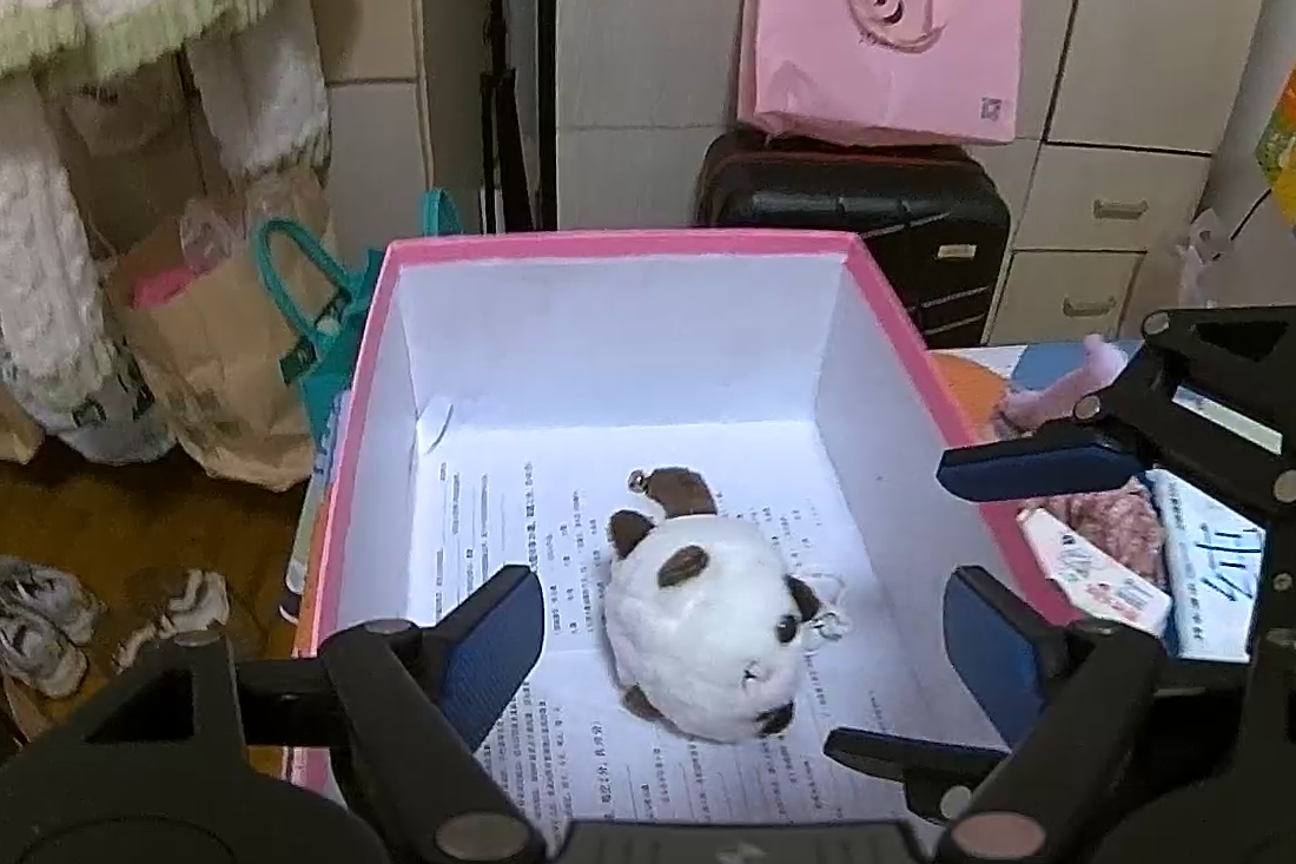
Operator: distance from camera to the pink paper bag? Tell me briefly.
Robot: The camera is 0.914 metres from the pink paper bag.
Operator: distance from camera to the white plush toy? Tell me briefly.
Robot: The camera is 0.270 metres from the white plush toy.
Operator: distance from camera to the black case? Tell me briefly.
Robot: The camera is 0.959 metres from the black case.
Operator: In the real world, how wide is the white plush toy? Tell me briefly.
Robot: Probably around 0.065 metres.
